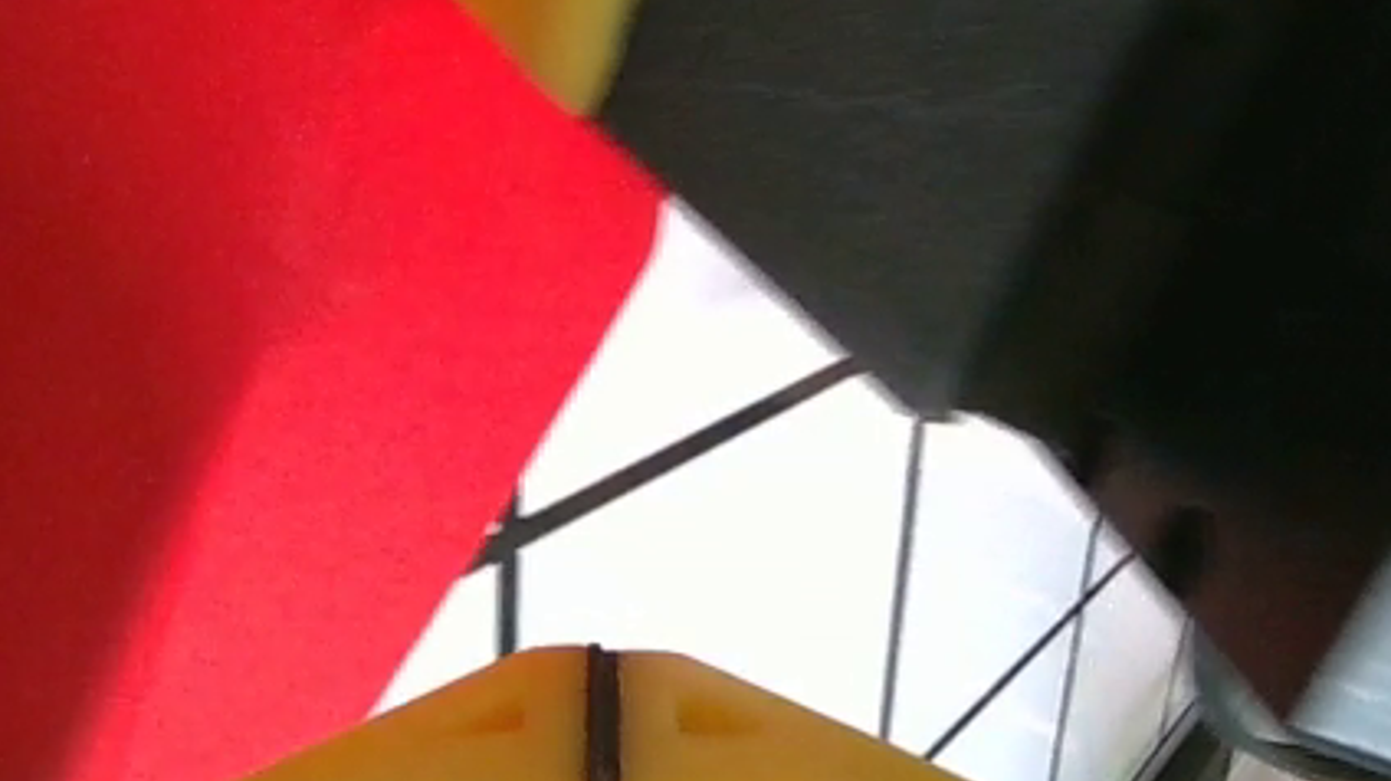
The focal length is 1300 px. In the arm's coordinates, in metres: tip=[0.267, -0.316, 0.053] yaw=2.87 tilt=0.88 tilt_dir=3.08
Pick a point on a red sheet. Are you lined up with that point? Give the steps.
Red sheet: at (191, 280)
Where the gripper would land if it went straight down: (252, 521)
Error right in the picture ≈ -0.005 m
Error up in the picture ≈ 0.025 m
Picture right, in the arm's axes = (cos(yaw), sin(yaw)) = (cos(2.87), sin(2.87)) = (-0.963, 0.268)
Picture up, in the arm's axes = (-sin(yaw), cos(yaw)) = (-0.268, -0.963)
Move = error right * picture right + error up * picture up = -0.005 * (-0.963, 0.268) + 0.025 * (-0.268, -0.963) = (-0.002, -0.025) m
Target = tip + move = (0.267, -0.316) + (-0.002, -0.025) = (0.265, -0.341) m
Distance to move = sqrt((-0.002)^2 + (-0.025)^2) = 0.025 m
Lined up (within 0.02 m)? 0.025 >= 0.02, so no
